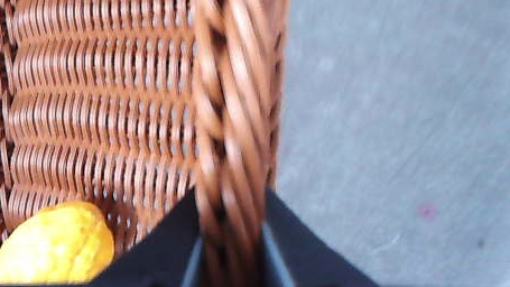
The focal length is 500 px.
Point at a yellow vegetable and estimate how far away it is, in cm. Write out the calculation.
Position in the image: (64, 243)
Edges: (3, 244), (112, 241)
Size in the image = sqrt((112 - 3)**2 + (244 - 241)**2) = 109 px
True size ~ 3.7 cm
Distance = focal length * true size / size in the image = 500 * 3.7 / 109 = 17.0 cm
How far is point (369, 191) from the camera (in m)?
0.351
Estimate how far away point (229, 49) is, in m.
0.094
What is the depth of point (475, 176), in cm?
34.2
